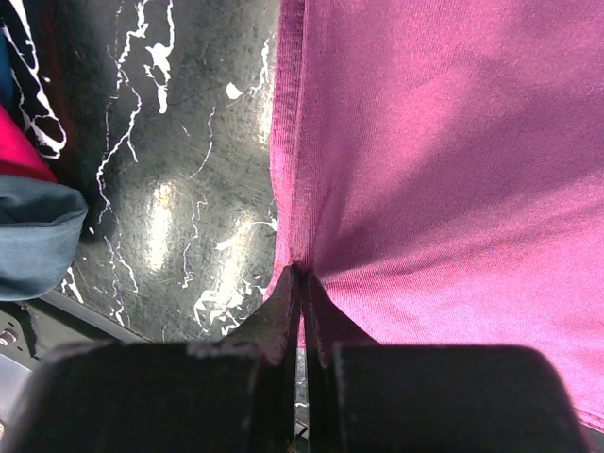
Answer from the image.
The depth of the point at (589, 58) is 94 millimetres.
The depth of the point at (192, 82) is 138 millimetres.
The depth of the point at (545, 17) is 93 millimetres.
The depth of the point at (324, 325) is 89 millimetres.
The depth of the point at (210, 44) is 127 millimetres.
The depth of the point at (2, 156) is 169 millimetres.
